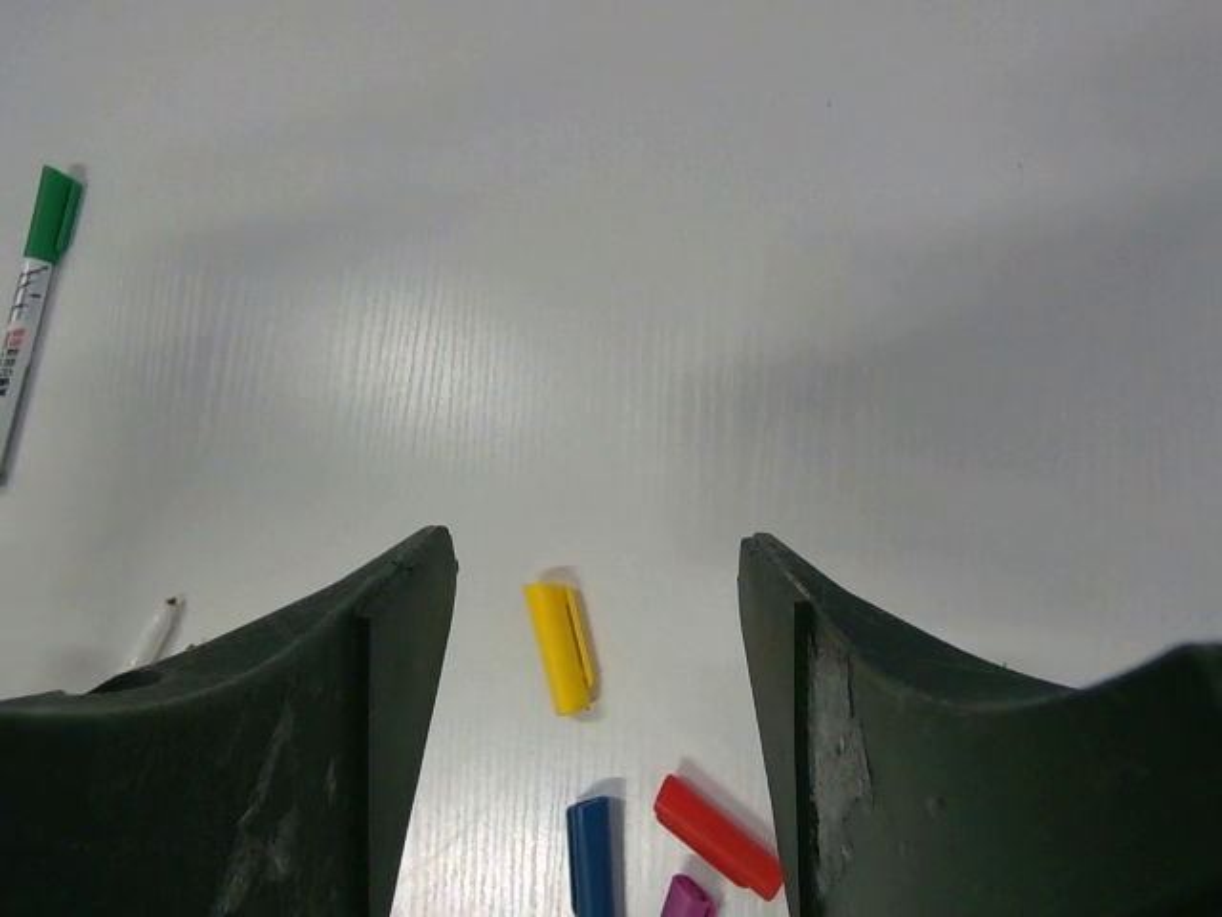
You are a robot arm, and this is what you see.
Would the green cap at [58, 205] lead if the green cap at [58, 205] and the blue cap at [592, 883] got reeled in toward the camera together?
No.
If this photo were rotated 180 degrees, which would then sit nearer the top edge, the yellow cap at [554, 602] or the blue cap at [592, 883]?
The blue cap.
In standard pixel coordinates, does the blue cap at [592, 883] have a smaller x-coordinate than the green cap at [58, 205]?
No.
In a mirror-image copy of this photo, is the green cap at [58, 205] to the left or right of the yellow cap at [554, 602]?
Right.
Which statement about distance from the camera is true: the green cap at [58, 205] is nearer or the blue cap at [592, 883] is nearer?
The blue cap is nearer.
